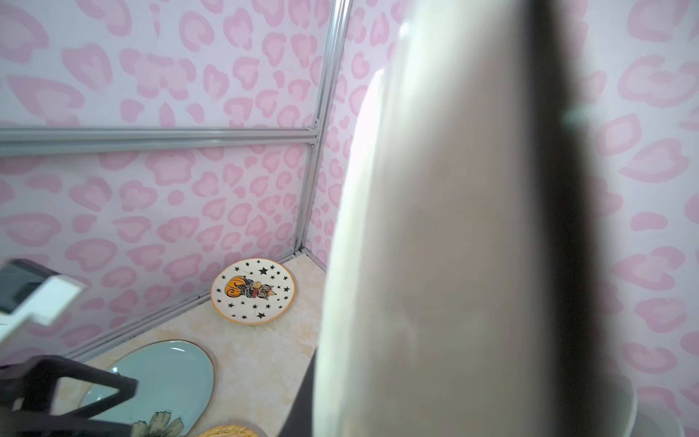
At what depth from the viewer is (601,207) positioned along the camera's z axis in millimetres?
419

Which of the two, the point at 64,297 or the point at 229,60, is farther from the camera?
the point at 229,60

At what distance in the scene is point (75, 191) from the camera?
0.415 m

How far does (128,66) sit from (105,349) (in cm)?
52.9

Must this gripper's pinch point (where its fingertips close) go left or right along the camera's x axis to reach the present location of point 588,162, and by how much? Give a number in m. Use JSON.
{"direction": "right", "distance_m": 0.411}

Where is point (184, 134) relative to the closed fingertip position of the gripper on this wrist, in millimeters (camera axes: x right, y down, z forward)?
(-306, -201, 368)

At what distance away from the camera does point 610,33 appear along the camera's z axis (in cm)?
37.3

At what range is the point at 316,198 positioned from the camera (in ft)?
2.745

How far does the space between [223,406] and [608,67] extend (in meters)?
0.859

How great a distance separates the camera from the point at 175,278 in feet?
2.081

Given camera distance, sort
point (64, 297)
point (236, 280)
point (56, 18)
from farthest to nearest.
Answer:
point (236, 280)
point (56, 18)
point (64, 297)

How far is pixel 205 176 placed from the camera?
1.873ft

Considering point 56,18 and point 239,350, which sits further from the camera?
point 239,350

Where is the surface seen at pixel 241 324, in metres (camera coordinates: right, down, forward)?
(-0.265, 0.247, 0.616)

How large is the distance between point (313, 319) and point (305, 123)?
1.709 ft

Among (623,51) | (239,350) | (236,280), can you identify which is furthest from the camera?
(236,280)

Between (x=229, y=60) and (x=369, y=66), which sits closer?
(x=229, y=60)

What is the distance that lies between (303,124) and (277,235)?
359 mm

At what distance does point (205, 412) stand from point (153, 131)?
1.605 feet

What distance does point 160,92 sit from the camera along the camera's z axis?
43.8 cm

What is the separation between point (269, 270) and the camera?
0.759 meters

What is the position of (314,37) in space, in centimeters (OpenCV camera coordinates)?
(-8.2, -42.0, 60.4)

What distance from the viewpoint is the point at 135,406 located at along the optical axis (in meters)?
0.435

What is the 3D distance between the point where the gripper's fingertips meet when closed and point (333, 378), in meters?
0.019

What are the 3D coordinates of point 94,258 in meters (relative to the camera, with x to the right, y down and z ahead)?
(-0.498, 0.071, 0.482)

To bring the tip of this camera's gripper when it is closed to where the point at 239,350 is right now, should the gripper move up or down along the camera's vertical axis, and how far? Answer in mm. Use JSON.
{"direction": "down", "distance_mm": 232}

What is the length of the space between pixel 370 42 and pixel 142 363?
0.818 metres
